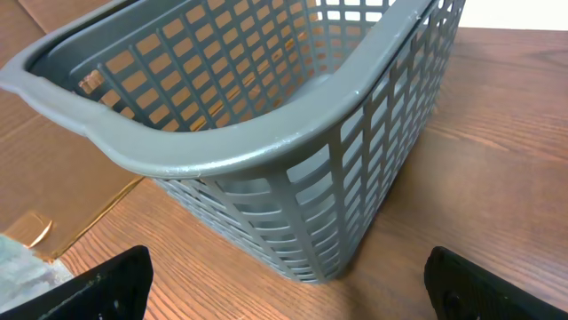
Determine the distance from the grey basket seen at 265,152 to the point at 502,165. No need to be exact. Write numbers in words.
forty centimetres
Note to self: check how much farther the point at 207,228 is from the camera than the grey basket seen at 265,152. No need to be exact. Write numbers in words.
thirty-two centimetres
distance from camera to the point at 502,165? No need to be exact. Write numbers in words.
thirty-seven centimetres
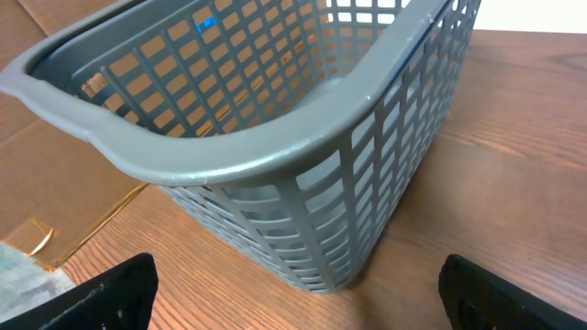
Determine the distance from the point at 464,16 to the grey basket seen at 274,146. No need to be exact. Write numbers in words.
twenty-eight centimetres
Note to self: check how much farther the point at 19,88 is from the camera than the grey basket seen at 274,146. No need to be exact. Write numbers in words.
nine centimetres
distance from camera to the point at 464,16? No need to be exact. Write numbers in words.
twenty-eight centimetres
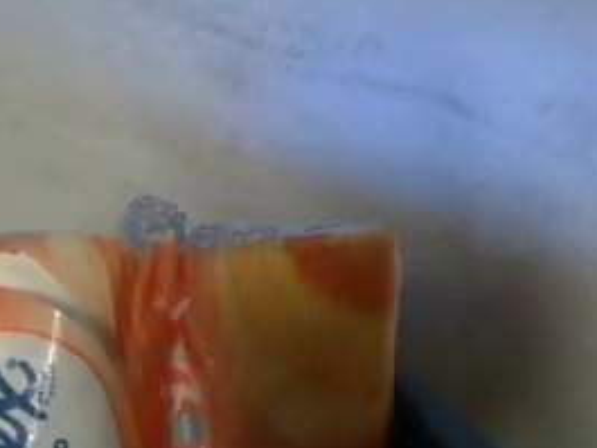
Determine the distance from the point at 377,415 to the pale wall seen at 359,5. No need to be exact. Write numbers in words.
seven centimetres
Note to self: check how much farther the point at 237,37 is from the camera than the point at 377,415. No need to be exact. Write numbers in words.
five centimetres
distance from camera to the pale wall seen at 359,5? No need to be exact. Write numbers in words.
thirteen centimetres
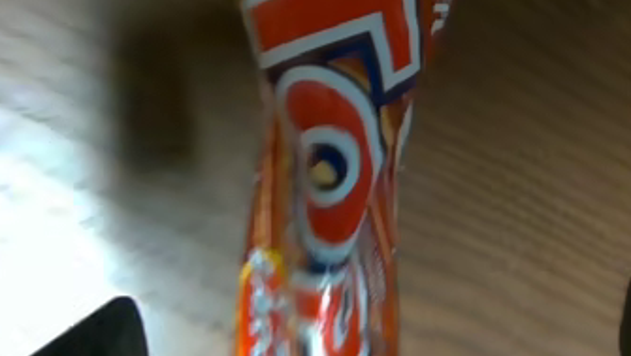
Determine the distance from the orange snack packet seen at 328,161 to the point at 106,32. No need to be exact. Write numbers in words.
five centimetres
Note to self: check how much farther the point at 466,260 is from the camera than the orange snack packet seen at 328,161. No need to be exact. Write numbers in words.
five centimetres
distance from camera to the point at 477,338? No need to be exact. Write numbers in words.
fifteen centimetres
